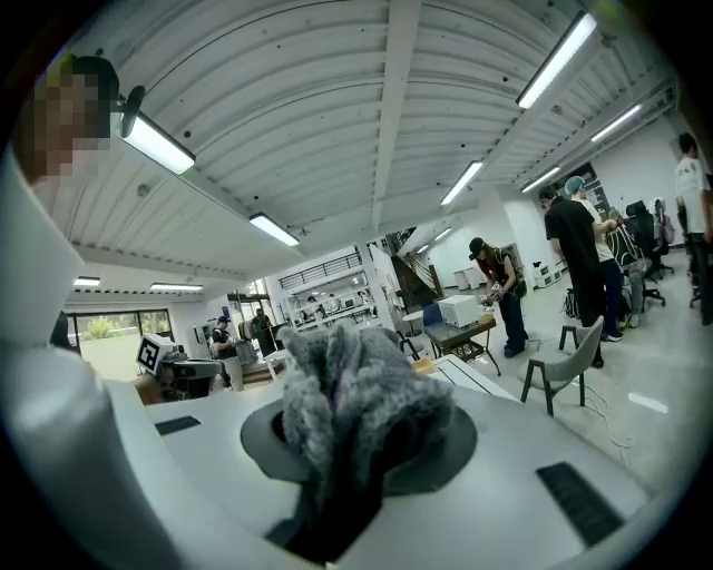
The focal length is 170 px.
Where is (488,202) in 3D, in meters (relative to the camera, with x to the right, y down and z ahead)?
(3.726, -2.456, 3.831)

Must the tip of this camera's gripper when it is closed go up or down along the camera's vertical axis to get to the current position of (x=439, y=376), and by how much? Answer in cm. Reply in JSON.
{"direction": "down", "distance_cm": 40.4}

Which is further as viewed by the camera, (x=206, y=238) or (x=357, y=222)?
(x=357, y=222)

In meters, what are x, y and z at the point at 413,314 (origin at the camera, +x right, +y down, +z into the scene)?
(1.047, 0.529, 3.114)

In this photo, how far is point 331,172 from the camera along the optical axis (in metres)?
2.023

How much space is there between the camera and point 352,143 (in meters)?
1.629

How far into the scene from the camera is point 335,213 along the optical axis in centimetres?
308.1

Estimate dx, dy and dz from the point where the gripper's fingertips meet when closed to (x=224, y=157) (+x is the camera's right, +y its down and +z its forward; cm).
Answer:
(-134.0, -135.0, 104.6)

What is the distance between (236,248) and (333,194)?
2.231 m

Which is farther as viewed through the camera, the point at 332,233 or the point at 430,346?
the point at 332,233

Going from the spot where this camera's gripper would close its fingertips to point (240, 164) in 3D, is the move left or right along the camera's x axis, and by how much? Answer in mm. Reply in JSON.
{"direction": "left", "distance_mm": 1265}

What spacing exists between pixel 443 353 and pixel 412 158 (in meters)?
2.821

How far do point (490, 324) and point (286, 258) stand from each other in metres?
4.708

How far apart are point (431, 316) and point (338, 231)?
294.8 centimetres

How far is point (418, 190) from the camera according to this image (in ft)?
10.107

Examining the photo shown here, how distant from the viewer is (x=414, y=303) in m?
3.957

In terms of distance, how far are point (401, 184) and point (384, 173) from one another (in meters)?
0.876

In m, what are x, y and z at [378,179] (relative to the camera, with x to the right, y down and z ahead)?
(0.298, -1.689, 2.369)

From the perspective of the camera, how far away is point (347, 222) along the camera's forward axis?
3.720 meters

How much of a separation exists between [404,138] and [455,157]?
1.217 meters

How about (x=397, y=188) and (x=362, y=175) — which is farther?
(x=397, y=188)

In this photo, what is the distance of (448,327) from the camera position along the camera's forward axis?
174.3 centimetres

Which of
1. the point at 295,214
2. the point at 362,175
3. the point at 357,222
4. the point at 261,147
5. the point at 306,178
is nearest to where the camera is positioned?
the point at 261,147

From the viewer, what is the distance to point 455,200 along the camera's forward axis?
402.6 centimetres

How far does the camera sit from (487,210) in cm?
398.1

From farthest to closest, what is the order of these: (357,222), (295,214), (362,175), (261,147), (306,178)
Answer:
(357,222)
(295,214)
(362,175)
(306,178)
(261,147)

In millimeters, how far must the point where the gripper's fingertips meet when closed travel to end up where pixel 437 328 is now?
2016
